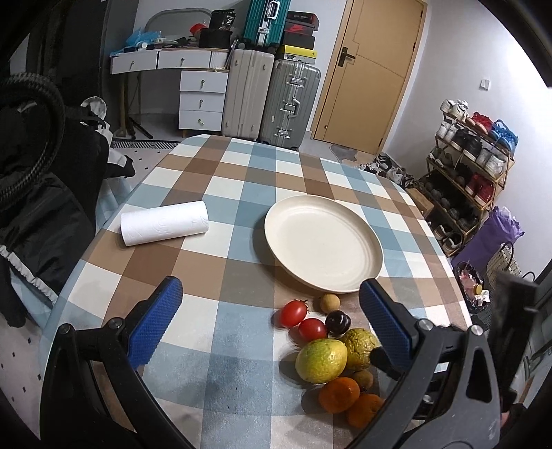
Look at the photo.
the cream plate at (323, 242) distance from viewpoint - 33.5 centimeters
the white paper-towel roll at (164, 223) depth from viewpoint - 25.5 centimeters
distance to the small tan fruit at (329, 302) minus distance to the wrinkled green fruit at (358, 347) - 6.1 centimeters
the cream plate at (323, 242) distance from point (241, 221) - 13.6 centimeters
sensor-to-point (236, 174) distance - 44.2 centimeters
the white paper-towel roll at (164, 223) to the small tan fruit at (329, 302) dist - 23.1 centimeters
